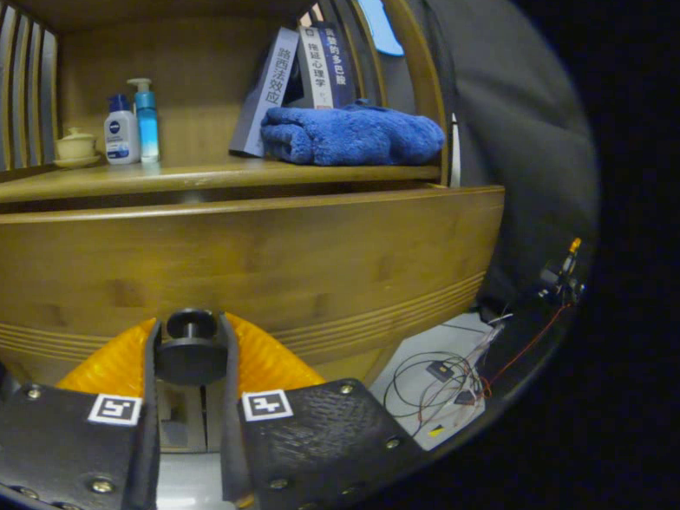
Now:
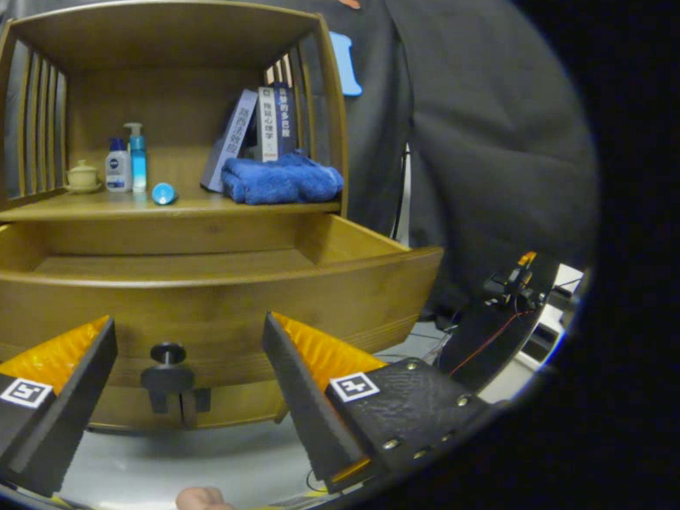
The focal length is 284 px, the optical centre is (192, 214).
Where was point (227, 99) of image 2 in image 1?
[258, 46]
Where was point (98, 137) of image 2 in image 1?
[97, 102]
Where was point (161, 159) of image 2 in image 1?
[178, 122]
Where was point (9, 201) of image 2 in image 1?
out of view
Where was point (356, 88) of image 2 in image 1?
[398, 48]
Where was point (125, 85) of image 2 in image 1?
[128, 40]
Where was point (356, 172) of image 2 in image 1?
hidden
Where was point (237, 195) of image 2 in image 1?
[299, 150]
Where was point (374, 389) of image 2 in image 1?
on the gripper
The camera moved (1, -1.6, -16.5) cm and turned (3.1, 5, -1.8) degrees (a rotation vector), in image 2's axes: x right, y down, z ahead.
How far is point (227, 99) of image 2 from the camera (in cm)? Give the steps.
In image 1: (258, 46)
Lens distortion: too large to triangulate
Depth ≈ 69.5 cm
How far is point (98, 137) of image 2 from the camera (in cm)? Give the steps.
In image 1: (97, 102)
Lens distortion: too large to triangulate
Depth ≈ 68.4 cm
